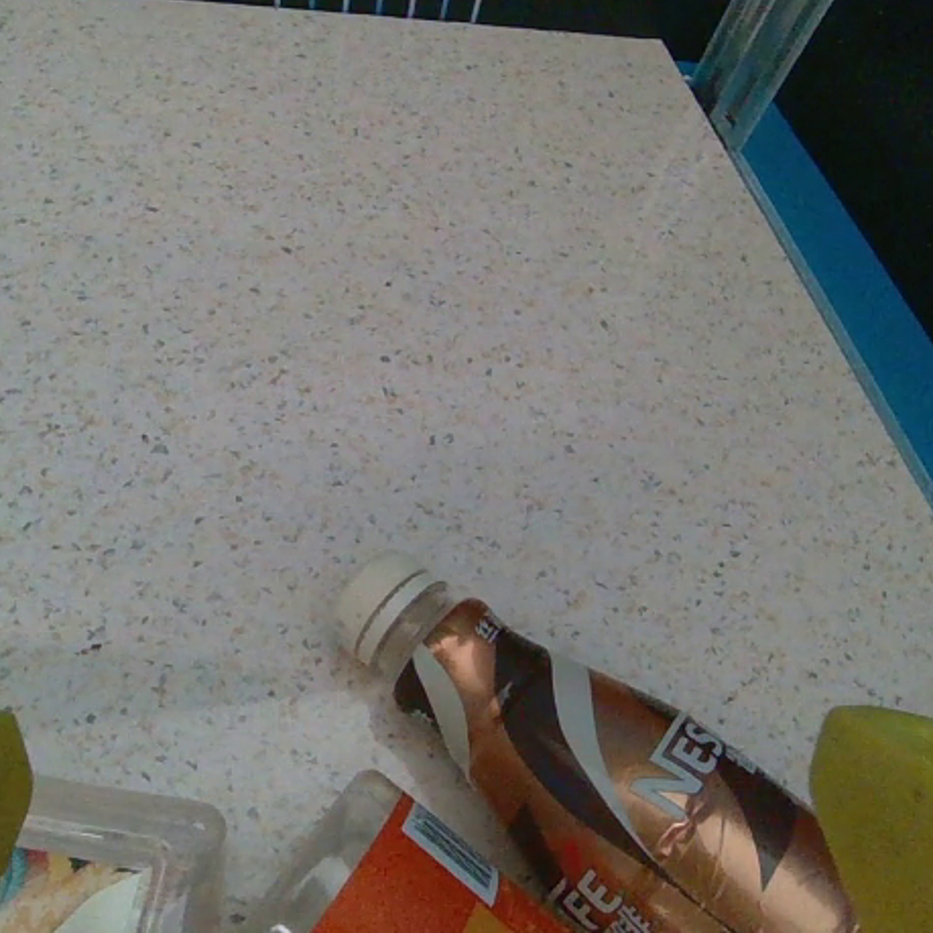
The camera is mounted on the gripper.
If the arm carries something sideways from the brown bottle at x=649, y=830 to the white cap at x=391, y=582, which direction does it move across the picture, left or right?
left
Sweeping across the picture rightward, which of the white cap at x=391, y=582 or the brown bottle at x=649, y=830 gets touched first?
the white cap
